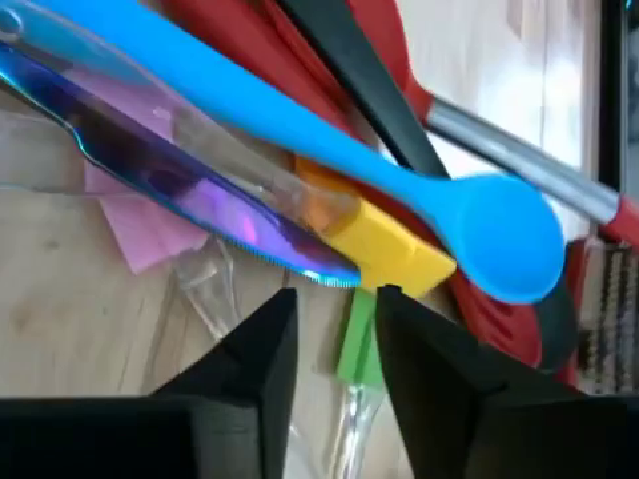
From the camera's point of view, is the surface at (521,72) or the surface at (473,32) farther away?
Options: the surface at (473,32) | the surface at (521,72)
the surface at (521,72)
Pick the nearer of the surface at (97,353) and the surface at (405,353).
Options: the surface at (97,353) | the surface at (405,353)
the surface at (405,353)
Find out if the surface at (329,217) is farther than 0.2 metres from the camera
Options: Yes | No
No
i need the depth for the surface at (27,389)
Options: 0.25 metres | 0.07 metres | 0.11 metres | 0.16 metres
0.11 metres
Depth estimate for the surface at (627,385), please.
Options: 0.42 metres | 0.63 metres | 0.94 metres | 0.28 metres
0.28 metres
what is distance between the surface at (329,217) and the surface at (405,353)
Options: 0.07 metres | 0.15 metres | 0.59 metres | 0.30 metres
0.07 metres
